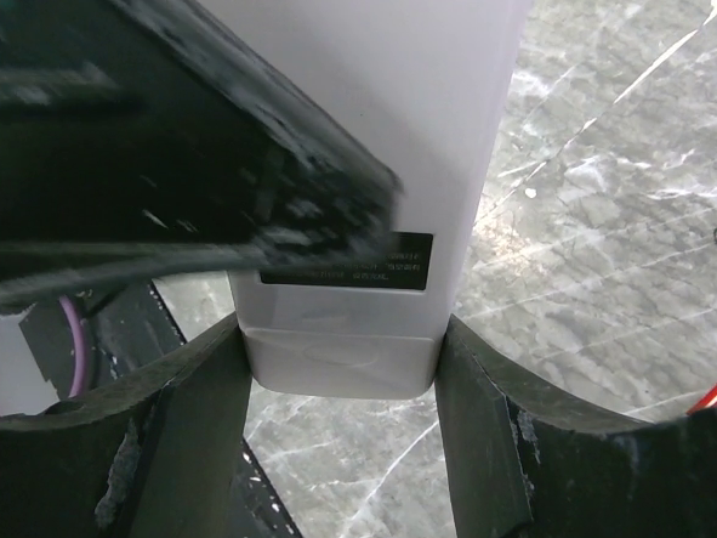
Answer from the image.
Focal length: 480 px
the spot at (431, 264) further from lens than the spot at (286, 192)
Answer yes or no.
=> Yes
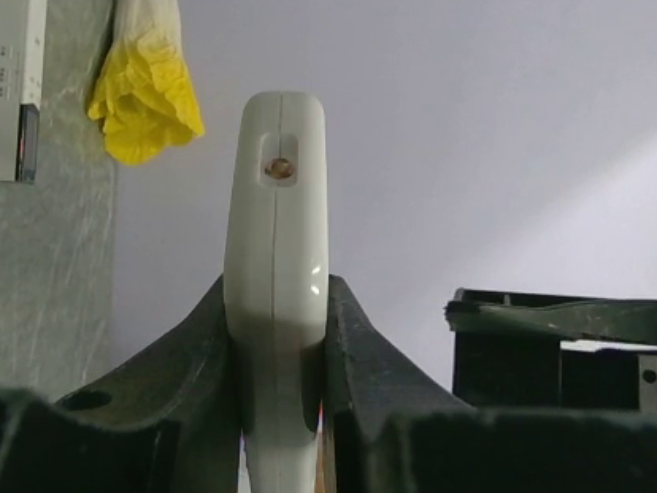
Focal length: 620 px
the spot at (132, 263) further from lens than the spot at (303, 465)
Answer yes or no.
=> Yes
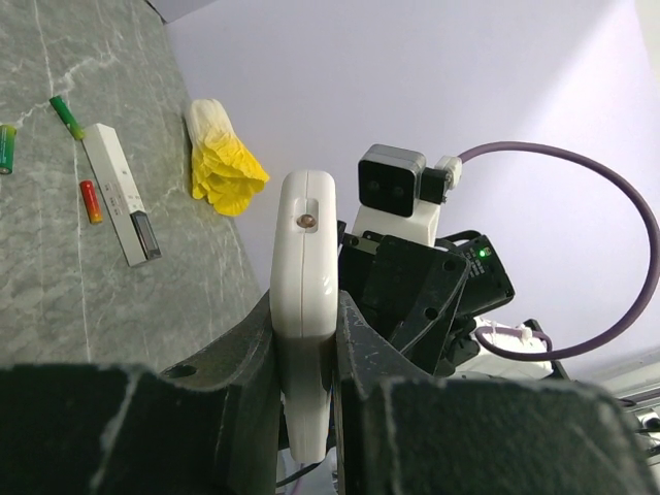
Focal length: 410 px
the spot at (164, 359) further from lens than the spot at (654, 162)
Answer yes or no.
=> No
